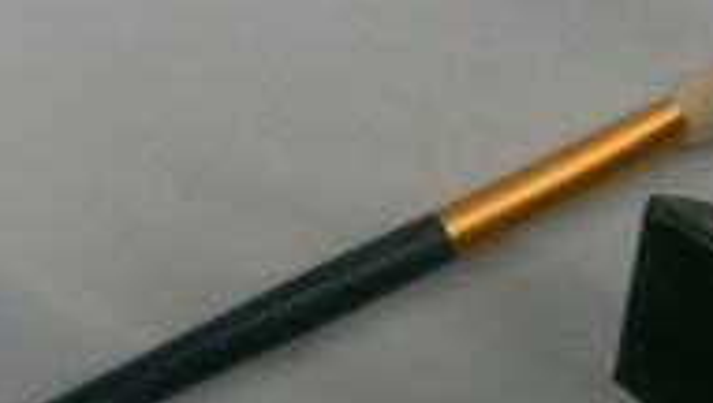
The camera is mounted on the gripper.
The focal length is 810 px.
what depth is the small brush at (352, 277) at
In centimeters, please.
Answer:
The depth is 11.6 cm.
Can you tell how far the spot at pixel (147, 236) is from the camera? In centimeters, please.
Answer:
The depth is 12.0 cm.
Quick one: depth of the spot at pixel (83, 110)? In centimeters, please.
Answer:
Its depth is about 12.2 cm.
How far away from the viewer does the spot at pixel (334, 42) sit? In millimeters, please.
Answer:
Around 125 mm.
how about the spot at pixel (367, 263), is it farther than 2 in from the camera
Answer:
Yep
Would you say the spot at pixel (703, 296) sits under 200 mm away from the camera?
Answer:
Yep
